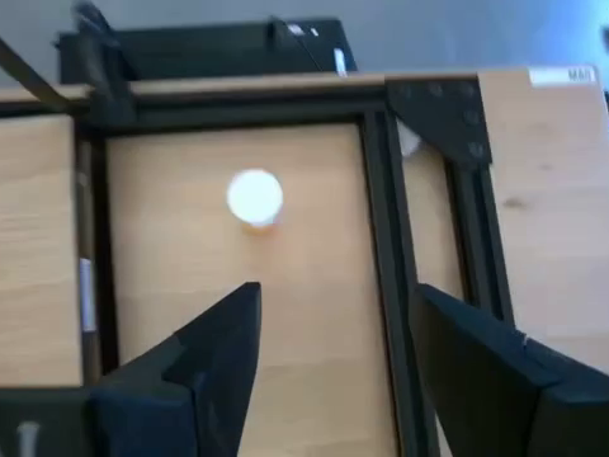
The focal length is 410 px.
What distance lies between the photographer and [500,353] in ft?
0.224

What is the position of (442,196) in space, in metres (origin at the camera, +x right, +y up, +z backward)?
(0.090, 0.021, -0.267)

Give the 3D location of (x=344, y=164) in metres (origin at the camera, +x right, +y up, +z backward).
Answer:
(0.026, 0.041, -0.264)

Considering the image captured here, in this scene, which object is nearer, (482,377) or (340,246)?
(482,377)

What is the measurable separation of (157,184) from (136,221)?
0.086 feet

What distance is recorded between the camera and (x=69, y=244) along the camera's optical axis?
0.199 m

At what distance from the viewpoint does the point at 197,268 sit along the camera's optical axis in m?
0.245

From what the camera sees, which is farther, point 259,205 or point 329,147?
point 329,147

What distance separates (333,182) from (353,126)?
41mm

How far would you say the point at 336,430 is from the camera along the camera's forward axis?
0.234 m

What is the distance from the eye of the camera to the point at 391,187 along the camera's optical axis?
250 millimetres

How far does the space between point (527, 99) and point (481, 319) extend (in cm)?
26.5

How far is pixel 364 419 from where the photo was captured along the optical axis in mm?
236

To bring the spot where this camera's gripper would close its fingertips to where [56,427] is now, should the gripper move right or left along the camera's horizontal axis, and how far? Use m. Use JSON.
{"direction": "left", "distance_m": 0.030}

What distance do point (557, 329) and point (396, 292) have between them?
114mm

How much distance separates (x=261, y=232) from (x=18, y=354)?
0.447ft

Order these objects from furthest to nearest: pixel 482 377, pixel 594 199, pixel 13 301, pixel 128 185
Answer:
1. pixel 594 199
2. pixel 128 185
3. pixel 13 301
4. pixel 482 377

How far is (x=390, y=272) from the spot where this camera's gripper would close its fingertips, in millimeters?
135

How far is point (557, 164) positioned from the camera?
0.281 m

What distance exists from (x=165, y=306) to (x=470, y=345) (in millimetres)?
199

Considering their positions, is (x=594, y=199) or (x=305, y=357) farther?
(x=594, y=199)

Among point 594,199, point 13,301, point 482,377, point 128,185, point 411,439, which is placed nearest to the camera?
point 482,377

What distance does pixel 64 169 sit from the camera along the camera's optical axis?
0.207 m

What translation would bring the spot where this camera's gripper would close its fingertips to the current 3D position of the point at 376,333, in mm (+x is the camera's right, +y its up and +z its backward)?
(34, -45, -137)

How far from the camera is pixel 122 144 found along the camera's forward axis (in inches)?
10.01

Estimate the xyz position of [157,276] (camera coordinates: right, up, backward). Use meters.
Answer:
(-0.088, -0.028, -0.243)

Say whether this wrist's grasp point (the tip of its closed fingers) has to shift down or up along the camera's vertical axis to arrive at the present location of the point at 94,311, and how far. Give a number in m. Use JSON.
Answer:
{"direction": "down", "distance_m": 0.024}
